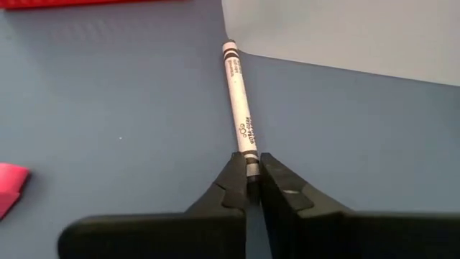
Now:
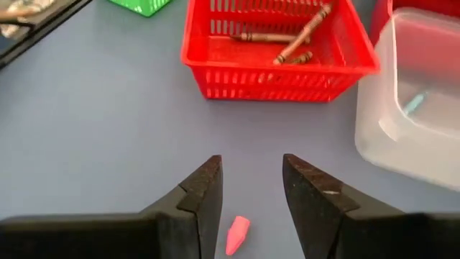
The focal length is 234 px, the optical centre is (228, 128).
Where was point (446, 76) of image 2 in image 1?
out of view
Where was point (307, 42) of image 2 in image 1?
out of view
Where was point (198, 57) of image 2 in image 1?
out of view
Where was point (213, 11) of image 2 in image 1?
out of view
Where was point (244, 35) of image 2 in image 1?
out of view
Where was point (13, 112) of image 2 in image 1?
out of view
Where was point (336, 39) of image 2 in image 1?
out of view
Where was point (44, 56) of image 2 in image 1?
out of view
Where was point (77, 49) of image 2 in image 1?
out of view
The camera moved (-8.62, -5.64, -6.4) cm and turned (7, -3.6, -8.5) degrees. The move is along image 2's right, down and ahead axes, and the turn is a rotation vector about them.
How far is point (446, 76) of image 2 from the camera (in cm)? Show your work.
Match in image 1: out of view, so can't triangulate
Depth by eye ≈ 23.0 cm
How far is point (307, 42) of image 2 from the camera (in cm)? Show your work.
Match in image 1: out of view, so can't triangulate
Depth by eye ≈ 26.0 cm
